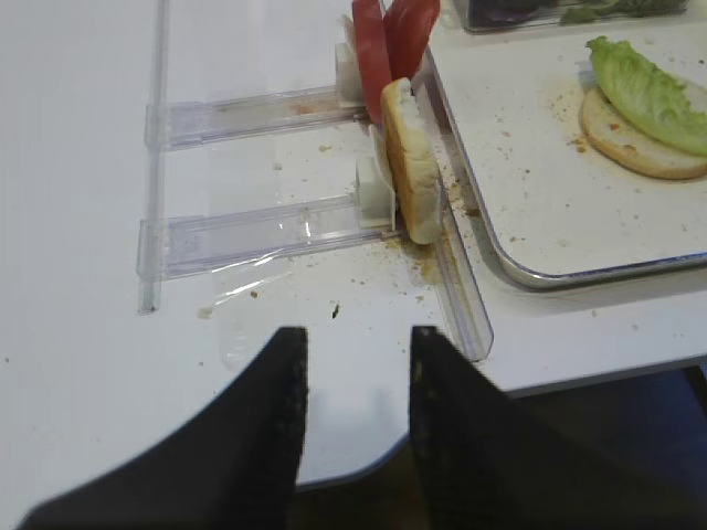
If a pointer landed on the round red tomato slice near (371, 44) when it was meant for the lettuce near (646, 94), which direction would correct it, right or left?
A. left
B. right
Answer: B.
From the camera's angle, does the lettuce near (646, 94) head right if it's pushed at the round red tomato slice near (371, 44)?
A. no
B. yes
Answer: A.
